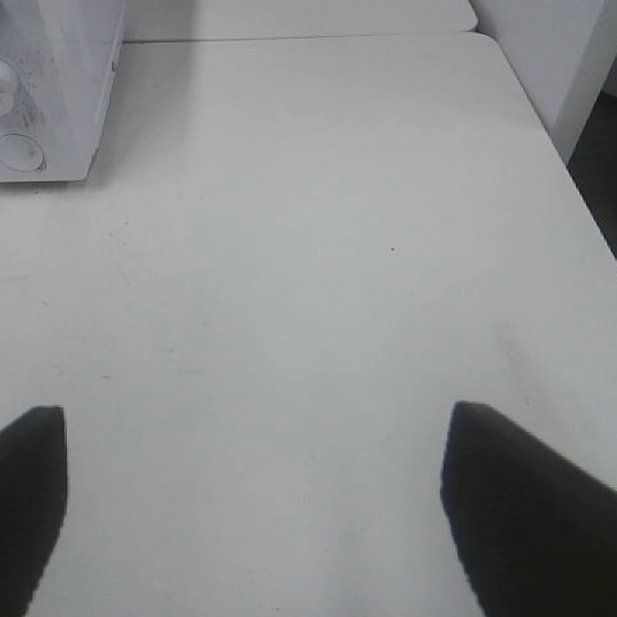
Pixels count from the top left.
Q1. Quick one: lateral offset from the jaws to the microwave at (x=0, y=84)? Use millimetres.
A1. 164 millimetres left, approximately.

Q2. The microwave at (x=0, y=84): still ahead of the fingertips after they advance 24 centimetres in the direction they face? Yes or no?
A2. yes

